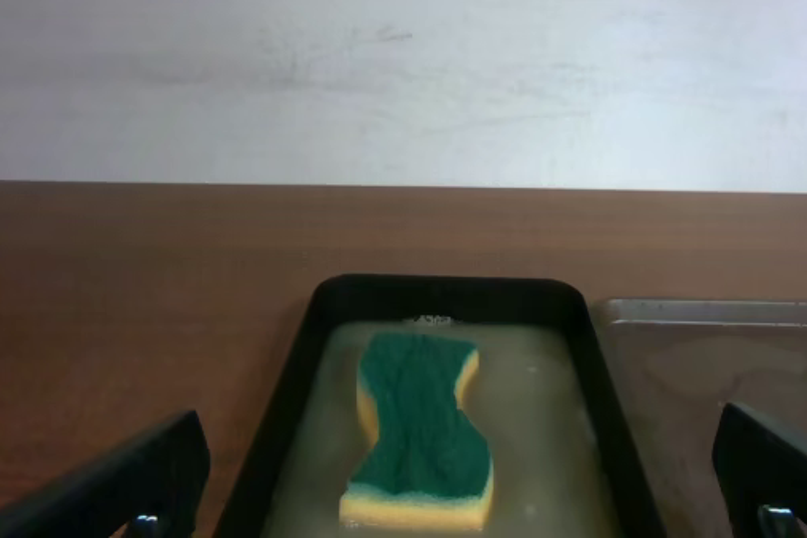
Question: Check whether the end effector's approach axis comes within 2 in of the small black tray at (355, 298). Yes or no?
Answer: No

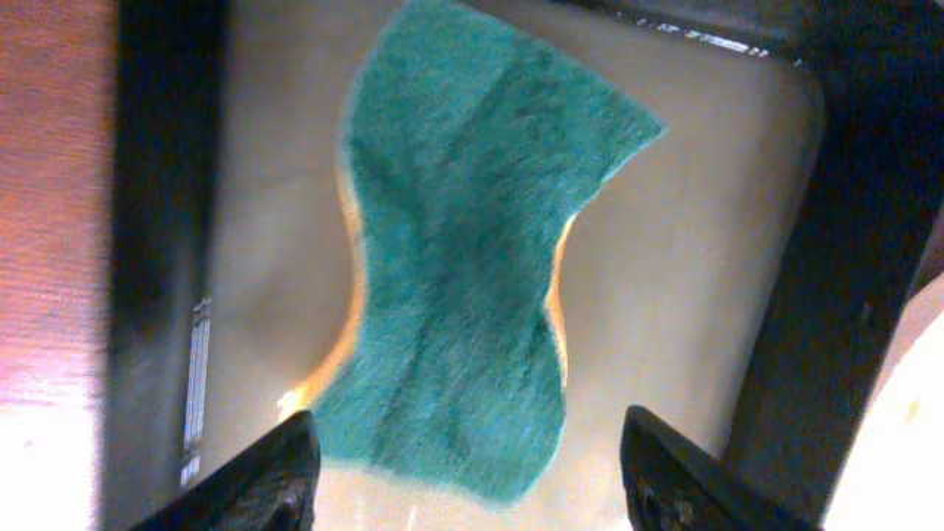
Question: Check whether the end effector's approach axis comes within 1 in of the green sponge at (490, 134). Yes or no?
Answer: No

